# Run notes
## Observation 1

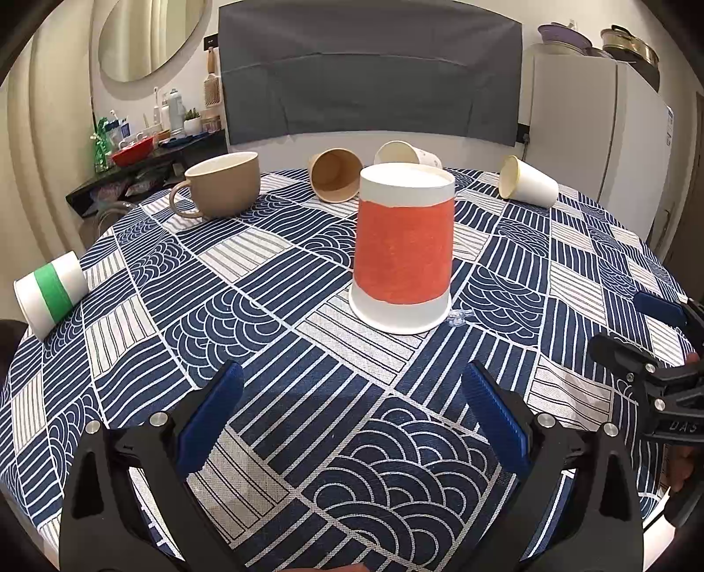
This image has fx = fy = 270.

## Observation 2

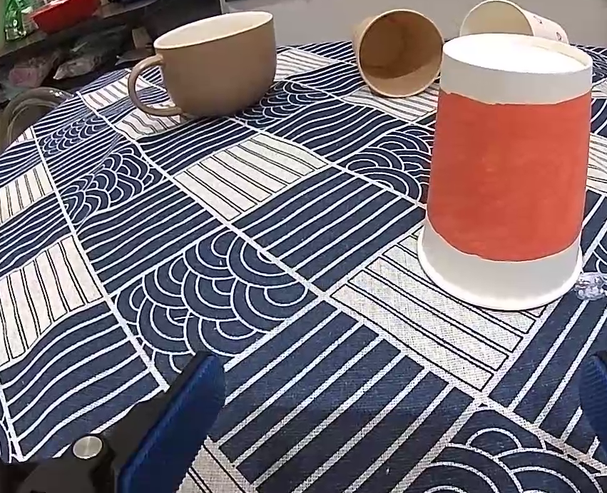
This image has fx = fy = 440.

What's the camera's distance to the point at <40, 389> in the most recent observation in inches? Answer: ~6.3 inches
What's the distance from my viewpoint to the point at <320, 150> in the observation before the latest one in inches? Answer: ~35.4 inches
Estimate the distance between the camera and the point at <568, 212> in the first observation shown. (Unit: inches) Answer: ~14.1 inches
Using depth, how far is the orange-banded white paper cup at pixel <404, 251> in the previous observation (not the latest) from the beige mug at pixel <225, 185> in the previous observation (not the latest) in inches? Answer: ~9.4 inches
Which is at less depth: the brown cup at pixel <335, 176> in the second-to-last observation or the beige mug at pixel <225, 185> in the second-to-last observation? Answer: the beige mug
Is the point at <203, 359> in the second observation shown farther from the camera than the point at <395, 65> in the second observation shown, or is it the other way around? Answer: the point at <395, 65> in the second observation shown
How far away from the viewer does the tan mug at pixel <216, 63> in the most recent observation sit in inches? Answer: ~11.7 inches
